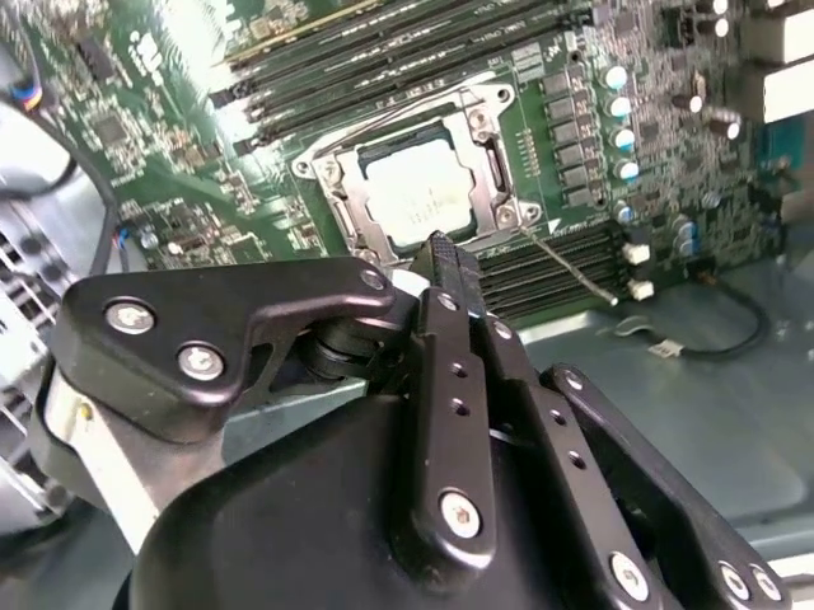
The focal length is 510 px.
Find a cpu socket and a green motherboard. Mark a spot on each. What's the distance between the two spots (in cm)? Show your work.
Cpu socket: pixel (416, 170), depth: about 22.3 cm
Green motherboard: pixel (258, 130), depth: about 22.0 cm
Gap across the image: about 7.1 cm
Depth gap = 22.3 - 22.0 = 0.3 cm
Total distance = sqrt(gap across the image^2 + depth gap^2) = sqrt(7.1^2 + 0.3^2) = 7.1 cm
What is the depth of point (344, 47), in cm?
20.3
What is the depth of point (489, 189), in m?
0.23
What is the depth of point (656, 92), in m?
0.21
